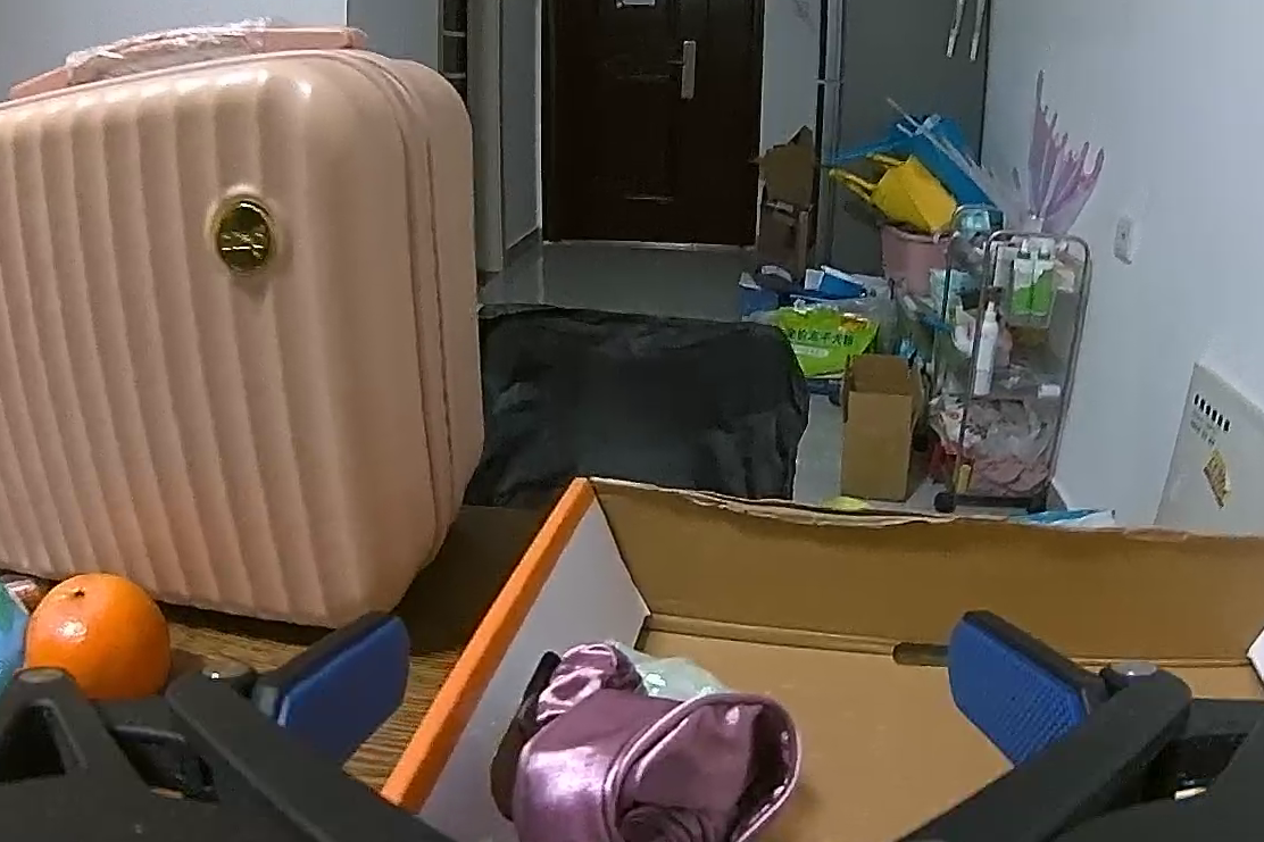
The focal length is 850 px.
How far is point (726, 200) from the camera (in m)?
4.553
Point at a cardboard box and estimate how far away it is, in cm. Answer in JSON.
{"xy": [878, 386], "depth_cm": 201.1}
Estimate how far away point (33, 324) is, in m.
0.276
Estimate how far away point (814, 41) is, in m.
4.176
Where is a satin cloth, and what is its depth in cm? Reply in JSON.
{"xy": [618, 766], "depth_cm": 16.6}
